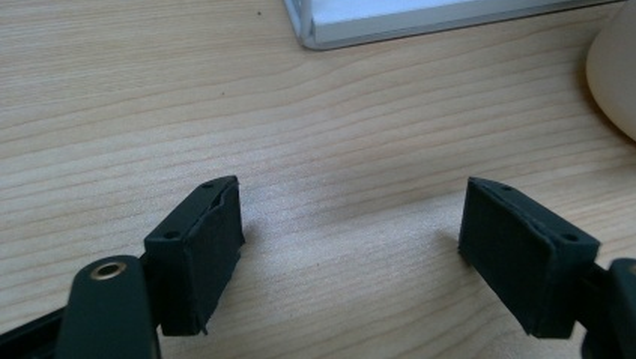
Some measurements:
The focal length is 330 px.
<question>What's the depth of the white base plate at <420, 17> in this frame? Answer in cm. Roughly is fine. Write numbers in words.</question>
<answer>fourteen centimetres</answer>
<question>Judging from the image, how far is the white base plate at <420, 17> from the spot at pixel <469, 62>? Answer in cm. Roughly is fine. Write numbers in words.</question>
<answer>three centimetres</answer>
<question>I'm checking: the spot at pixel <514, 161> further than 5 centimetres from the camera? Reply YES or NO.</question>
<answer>YES</answer>
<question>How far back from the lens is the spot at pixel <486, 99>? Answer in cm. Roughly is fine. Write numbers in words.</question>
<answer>fourteen centimetres</answer>
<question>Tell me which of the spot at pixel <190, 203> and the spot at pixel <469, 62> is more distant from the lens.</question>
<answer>the spot at pixel <469, 62></answer>
